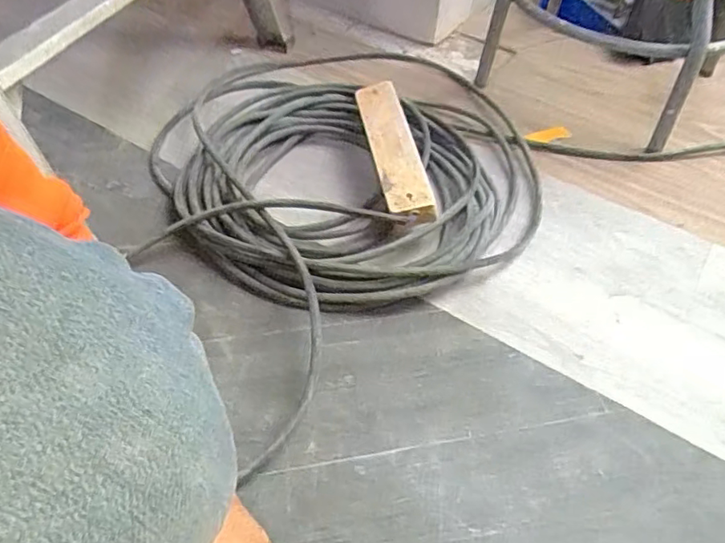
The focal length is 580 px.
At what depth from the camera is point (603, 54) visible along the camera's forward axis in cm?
97.4

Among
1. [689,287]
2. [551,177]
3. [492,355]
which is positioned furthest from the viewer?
[551,177]

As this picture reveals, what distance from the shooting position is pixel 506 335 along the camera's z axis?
2.089 feet

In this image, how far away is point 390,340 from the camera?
617mm

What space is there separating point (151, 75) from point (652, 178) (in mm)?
803

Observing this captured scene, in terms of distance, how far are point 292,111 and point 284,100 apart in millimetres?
46

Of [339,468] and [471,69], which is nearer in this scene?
[339,468]

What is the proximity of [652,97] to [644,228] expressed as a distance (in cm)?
33.8

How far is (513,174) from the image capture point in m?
0.810

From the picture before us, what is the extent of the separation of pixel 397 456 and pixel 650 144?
2.047 feet

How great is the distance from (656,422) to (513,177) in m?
0.375

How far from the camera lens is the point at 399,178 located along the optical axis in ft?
2.305

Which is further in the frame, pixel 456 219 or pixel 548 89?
pixel 548 89

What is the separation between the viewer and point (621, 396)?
58.9cm

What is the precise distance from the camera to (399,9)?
1233 millimetres

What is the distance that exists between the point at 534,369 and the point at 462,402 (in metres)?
0.091

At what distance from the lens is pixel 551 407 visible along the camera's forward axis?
0.573 metres

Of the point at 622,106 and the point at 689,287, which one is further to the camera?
the point at 622,106

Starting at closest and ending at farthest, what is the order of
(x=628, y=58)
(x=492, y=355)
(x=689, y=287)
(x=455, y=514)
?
1. (x=455, y=514)
2. (x=492, y=355)
3. (x=689, y=287)
4. (x=628, y=58)

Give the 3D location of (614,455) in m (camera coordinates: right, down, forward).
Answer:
(0.238, 0.174, 0.545)

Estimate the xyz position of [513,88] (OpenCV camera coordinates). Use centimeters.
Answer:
(27.1, -32.8, 103.5)

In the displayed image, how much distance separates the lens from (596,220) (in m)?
0.756

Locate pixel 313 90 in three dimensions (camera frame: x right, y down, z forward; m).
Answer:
(-0.074, -0.278, 0.884)
